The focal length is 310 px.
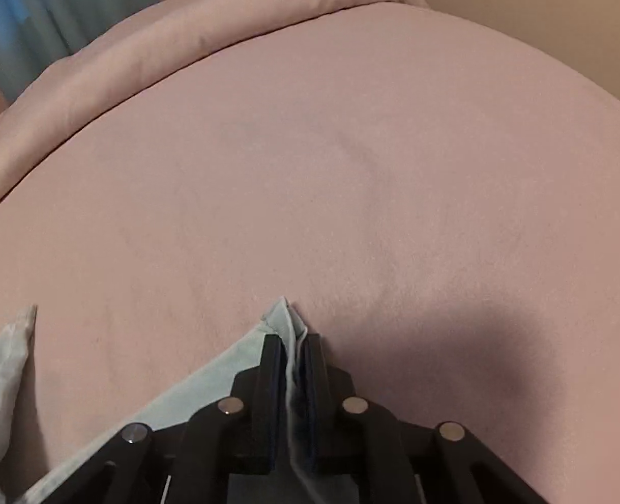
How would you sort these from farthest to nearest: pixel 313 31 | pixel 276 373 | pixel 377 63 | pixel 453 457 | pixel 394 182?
pixel 313 31 > pixel 377 63 > pixel 394 182 > pixel 276 373 > pixel 453 457

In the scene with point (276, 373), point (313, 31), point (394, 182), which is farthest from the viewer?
point (313, 31)

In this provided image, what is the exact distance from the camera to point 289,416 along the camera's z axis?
0.336 ft

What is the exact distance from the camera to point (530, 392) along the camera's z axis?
0.284 ft

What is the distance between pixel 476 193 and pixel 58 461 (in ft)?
0.87

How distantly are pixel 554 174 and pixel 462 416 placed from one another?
0.15m

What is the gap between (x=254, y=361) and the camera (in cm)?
11.7

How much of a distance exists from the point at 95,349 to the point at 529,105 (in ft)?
1.11

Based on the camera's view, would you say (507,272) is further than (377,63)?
No

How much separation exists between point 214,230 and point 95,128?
0.36 meters

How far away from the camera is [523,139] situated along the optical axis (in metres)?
0.16

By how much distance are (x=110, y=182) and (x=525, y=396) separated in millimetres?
320

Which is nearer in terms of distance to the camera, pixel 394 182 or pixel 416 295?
pixel 416 295

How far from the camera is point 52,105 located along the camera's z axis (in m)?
0.34

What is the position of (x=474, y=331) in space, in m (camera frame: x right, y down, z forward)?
(0.064, 0.030, 0.106)

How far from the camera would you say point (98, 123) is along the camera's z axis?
0.36 m

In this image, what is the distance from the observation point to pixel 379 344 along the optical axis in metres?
0.11

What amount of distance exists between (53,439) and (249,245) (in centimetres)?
16.1

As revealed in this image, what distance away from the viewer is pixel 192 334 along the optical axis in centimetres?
13.1

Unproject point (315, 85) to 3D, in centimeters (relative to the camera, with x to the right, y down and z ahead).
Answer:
(0.6, -14.3, 24.3)

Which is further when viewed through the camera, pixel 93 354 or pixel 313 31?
pixel 313 31

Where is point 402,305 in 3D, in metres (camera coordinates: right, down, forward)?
(0.037, 0.021, 0.119)

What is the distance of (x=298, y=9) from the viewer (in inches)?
15.49
